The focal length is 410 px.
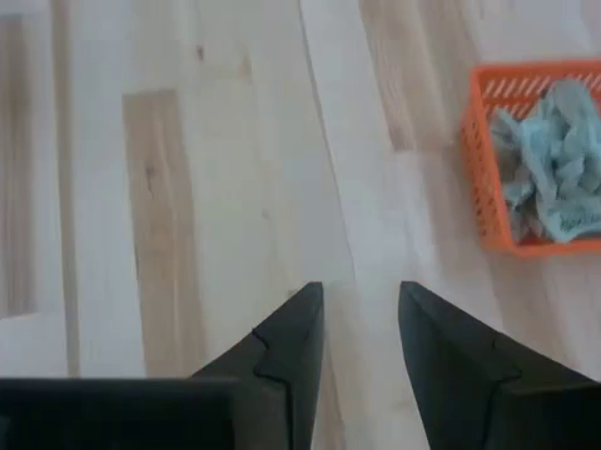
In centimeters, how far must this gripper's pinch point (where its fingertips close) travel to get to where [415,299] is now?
1.8

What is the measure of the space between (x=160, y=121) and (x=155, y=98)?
0.061 ft

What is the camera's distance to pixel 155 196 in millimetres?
270

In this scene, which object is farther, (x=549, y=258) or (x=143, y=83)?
(x=143, y=83)

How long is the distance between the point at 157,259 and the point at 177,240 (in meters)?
0.017

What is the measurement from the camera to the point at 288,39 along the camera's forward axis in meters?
0.299

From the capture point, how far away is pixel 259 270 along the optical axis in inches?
10.21

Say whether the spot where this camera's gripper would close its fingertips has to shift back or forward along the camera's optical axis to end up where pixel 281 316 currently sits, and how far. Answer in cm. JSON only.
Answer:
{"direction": "back", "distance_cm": 2.5}

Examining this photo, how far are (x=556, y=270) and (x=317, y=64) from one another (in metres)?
0.218

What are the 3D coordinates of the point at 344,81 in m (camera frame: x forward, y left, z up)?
(0.291, -0.032, 0.103)

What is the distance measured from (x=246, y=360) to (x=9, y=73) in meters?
0.321

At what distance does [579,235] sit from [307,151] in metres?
0.176

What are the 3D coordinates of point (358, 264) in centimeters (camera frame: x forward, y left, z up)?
(26.1, -3.8, -2.5)

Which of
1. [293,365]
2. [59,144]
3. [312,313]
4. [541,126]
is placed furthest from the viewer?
[59,144]

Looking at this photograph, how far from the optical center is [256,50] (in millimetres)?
296

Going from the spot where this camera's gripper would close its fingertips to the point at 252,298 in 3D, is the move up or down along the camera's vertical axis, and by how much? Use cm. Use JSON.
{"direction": "down", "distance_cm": 2.6}

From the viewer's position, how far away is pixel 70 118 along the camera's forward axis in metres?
0.282

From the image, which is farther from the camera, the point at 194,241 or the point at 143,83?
the point at 143,83

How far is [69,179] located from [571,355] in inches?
13.51

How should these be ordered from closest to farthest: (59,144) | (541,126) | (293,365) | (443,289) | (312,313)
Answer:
(293,365)
(312,313)
(541,126)
(443,289)
(59,144)

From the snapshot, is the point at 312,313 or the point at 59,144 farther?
the point at 59,144

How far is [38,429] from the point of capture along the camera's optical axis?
38mm

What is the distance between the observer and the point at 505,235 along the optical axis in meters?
0.207

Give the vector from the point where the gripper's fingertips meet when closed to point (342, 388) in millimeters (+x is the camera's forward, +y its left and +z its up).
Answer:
(135, -9, -79)

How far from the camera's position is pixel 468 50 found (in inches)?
11.76

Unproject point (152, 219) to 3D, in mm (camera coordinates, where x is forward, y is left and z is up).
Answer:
(267, 95, 4)

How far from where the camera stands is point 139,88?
11.34 inches
